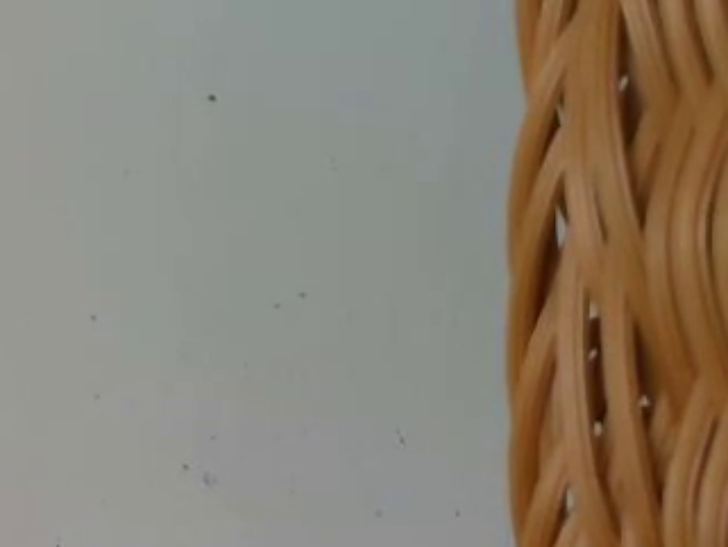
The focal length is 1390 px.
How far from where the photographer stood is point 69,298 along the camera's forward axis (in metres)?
0.284

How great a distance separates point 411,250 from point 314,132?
36 millimetres

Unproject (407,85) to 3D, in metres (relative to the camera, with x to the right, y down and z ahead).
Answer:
(0.010, -0.044, 0.325)

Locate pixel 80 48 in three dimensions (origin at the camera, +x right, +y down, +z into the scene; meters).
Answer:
(-0.060, -0.047, 0.289)

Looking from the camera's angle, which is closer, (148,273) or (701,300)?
(701,300)

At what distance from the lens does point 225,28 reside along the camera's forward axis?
30.5cm

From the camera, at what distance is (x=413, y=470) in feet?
1.051

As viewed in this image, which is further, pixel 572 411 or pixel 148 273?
pixel 148 273

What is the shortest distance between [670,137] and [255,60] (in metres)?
0.195

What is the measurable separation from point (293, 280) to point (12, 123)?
0.232 ft

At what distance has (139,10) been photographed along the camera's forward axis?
0.296 metres

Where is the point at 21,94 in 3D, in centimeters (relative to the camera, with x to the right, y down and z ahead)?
(-7.1, -3.7, 28.2)

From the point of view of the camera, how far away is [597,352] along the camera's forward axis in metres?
0.135

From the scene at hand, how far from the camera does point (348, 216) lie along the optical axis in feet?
1.037

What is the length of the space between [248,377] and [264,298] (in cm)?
1.8

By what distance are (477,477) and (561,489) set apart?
0.192 meters

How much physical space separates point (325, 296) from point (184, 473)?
0.051m

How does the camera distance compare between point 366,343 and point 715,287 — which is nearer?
point 715,287

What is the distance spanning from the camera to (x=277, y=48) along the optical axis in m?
0.310

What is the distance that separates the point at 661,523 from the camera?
0.124m

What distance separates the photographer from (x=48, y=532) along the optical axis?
0.280 metres
